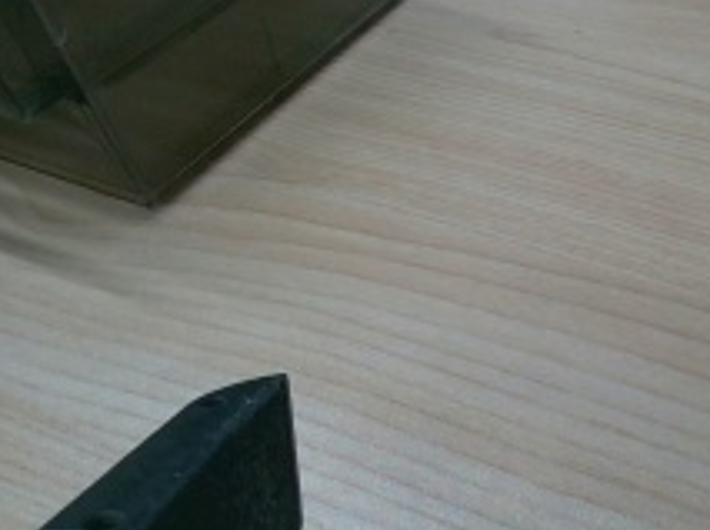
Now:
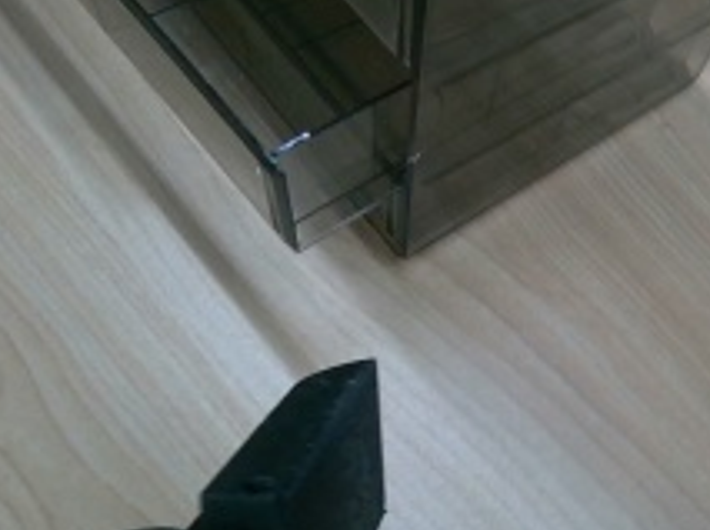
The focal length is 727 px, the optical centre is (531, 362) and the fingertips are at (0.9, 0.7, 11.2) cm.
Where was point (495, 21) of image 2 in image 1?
out of view
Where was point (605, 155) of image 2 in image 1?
[340, 69]
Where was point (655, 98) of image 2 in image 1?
[368, 16]
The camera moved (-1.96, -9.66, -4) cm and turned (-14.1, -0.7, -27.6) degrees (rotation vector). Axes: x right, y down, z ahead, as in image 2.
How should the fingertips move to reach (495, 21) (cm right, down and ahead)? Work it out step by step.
Same point in image 1: out of view, so can't triangulate
Estimated depth: about 15.0 cm
Right of the camera = (x - centre x) * depth / focal length = (495 - 531) * 15.0 / 727 = -0.7 cm
Down from the camera = (y - centre y) * depth / focal length = (21 - 362) * 15.0 / 727 = -7.0 cm
Offset = (right, down, depth) - fingertips = (-0.7, -7.0, 15.0) - (0.9, 0.7, 11.2) = (-1.6, -7.7, 3.8) cm
Between the fingers? no
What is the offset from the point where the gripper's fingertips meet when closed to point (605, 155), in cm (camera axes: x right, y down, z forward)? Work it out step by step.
Same point in image 1: (340, 69)
Lens distortion: small
With the camera's turn undone = (340, 69) rotated by (14.1, 0.7, 27.6) degrees = (548, -226)
Disparity in y = -226 - 155 = -381 px
Pixels from centre = -226 - 362 = -588 px
Depth = (focal length * move down - pixels from centre * move ahead) / disparity = (727 * (-9.66) - (-588) * (-4)) / (-381) = (-7022.82 - 2352) / (-381) = -9374.82 / (-381) = 24.6 cm
Right of the camera = (x - centre x) * depth / focal length = (605 - 531) * 24.6 / 727 = 2.5 cm
Down from the camera = (y - centre y) * depth / focal length = (155 - 362) * 24.6 / 727 = -7.0 cm
Offset = (right, down, depth) - fingertips = (2.5, -7.0, 24.6) - (0.9, 0.7, 11.2) = (1.6, -7.7, 13.4) cm
Between the fingers? no
